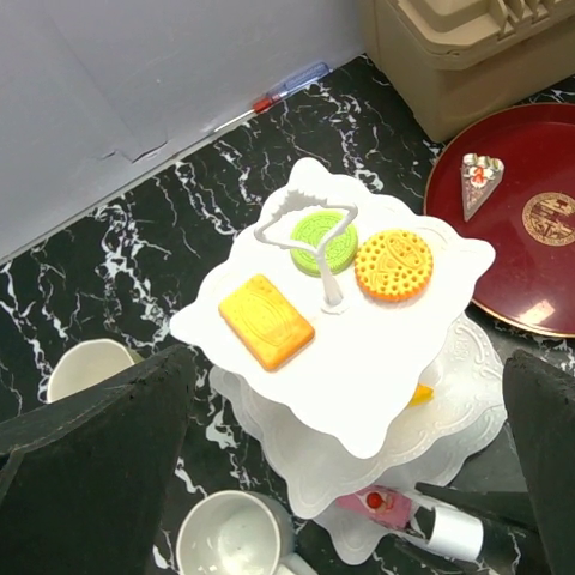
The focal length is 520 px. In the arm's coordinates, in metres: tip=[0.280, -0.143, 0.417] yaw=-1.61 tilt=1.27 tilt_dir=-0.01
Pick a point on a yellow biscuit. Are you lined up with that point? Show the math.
Yellow biscuit: pixel (273, 330)
Spot straight below the gripper: (368, 425)
Gap right in the picture ≈ -0.056 m
Gap up in the picture ≈ 0.056 m
Picture right, in the arm's axes = (cos(yaw), sin(yaw)) = (cos(-1.61), sin(-1.61)) = (-0.039, -0.999)
Picture up, in the arm's axes = (-sin(yaw), cos(yaw)) = (0.999, -0.039)
Move = gap right · picture right + gap up · picture up = -0.056 · (-0.039, -0.999) + 0.056 · (0.999, -0.039) = (0.058, 0.054) m
Target = tip + move = (0.280, -0.143) + (0.058, 0.054) = (0.338, -0.089) m
Distance to move = √(0.058² + 0.054²) = 0.079 m
Lined up (within 0.02 m)? 0.079 ≥ 0.02, so no
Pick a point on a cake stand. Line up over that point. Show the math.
Cake stand: pixel (344, 383)
Spot straight below the gripper: (368, 425)
Gap right in the picture ≈ -0.014 m
Gap up in the picture ≈ 0.024 m
Picture right, in the arm's axes = (cos(yaw), sin(yaw)) = (cos(-1.61), sin(-1.61)) = (-0.039, -0.999)
Picture up, in the arm's axes = (-sin(yaw), cos(yaw)) = (0.999, -0.039)
Move = gap right · picture right + gap up · picture up = -0.014 · (-0.039, -0.999) + 0.024 · (0.999, -0.039) = (0.025, 0.013) m
Target = tip + move = (0.280, -0.143) + (0.025, 0.013) = (0.305, -0.130) m
Distance to move = √(0.025² + 0.013²) = 0.028 m
Lined up before the move (within 0.02 m)? 0.028 ≥ 0.02, so no
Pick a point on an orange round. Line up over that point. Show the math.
Orange round: pixel (394, 262)
Spot straight below the gripper: (368, 425)
Gap right in the picture ≈ 0.016 m
Gap up in the picture ≈ 0.096 m
Picture right, in the arm's axes = (cos(yaw), sin(yaw)) = (cos(-1.61), sin(-1.61)) = (-0.039, -0.999)
Picture up, in the arm's axes = (-sin(yaw), cos(yaw)) = (0.999, -0.039)
Move = gap right · picture right + gap up · picture up = 0.016 · (-0.039, -0.999) + 0.096 · (0.999, -0.039) = (0.095, -0.020) m
Target = tip + move = (0.280, -0.143) + (0.095, -0.020) = (0.375, -0.163) m
Distance to move = √(0.095² + (-0.020)²) = 0.097 m
Lined up before the move (within 0.02 m)? 0.097 ≥ 0.02, so no
